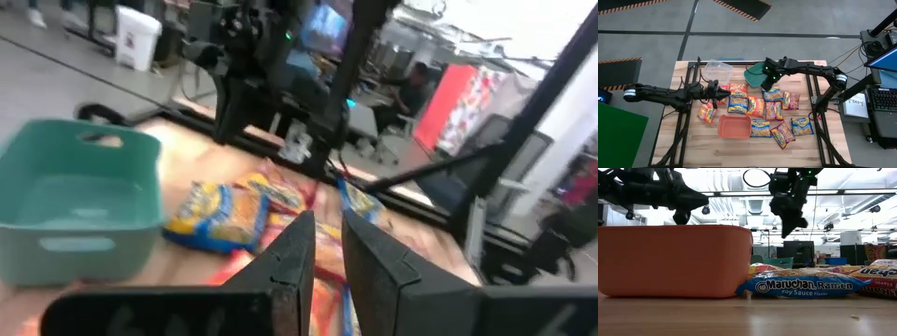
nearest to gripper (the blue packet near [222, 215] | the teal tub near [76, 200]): the blue packet
